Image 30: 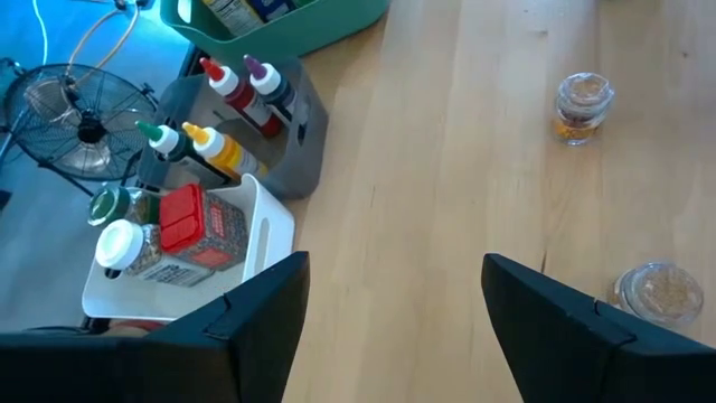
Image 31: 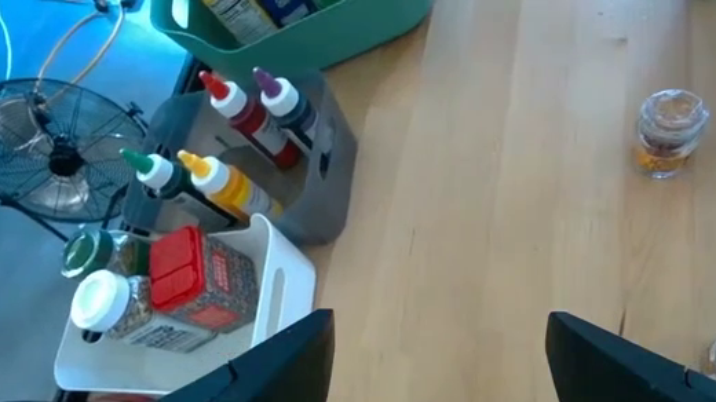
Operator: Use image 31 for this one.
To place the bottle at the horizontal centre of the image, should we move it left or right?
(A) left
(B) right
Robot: (B) right
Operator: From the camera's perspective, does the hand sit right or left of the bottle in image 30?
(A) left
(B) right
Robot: (B) right
